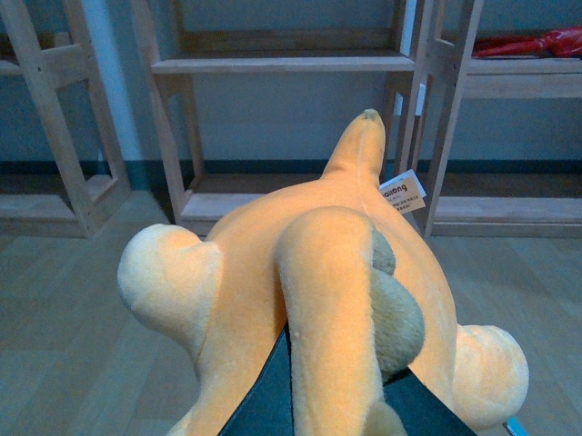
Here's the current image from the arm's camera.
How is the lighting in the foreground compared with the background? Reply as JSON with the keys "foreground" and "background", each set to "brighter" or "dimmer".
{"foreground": "brighter", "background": "dimmer"}
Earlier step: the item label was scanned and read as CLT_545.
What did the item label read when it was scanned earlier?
CLT_545
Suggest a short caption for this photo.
Plush toy in front of wooden shelves
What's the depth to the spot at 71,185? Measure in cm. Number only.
105.2
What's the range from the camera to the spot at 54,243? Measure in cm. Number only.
104.4
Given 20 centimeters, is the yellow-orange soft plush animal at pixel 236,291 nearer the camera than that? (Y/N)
Y
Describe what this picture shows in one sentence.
A large yellow-orange plush toy with a white tag is close to the camera, with a floor and pale wooden shelving against a blue wall behind it.
